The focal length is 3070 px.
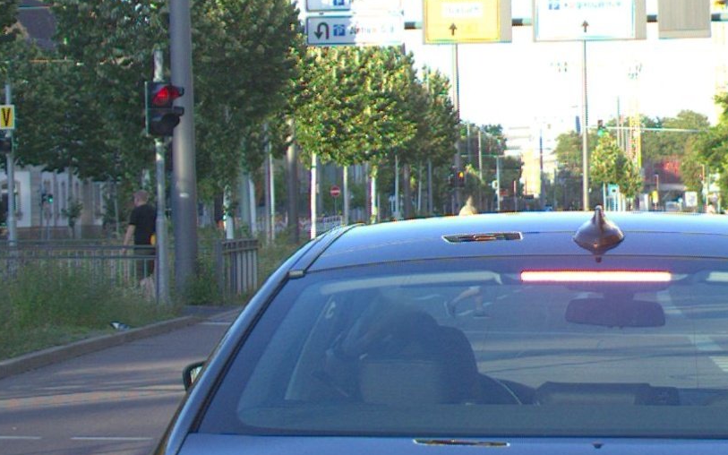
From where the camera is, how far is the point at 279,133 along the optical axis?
2861 inches

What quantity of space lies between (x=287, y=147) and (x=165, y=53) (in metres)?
21.0

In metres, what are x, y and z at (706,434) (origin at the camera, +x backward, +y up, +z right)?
(-5.08, -0.34, 0.57)

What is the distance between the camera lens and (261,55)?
62.4 m

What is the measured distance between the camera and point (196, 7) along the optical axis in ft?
169

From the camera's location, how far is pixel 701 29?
7457 centimetres

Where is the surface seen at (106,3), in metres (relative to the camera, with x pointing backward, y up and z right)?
(-51.94, 3.74, -4.33)

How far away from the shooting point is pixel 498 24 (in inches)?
2957

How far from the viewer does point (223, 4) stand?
51915 mm

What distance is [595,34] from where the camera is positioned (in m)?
74.9

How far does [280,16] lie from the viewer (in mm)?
62186

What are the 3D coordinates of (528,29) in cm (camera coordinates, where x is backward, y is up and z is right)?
(-7710, 495, 415)

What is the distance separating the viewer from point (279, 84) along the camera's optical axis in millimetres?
63089
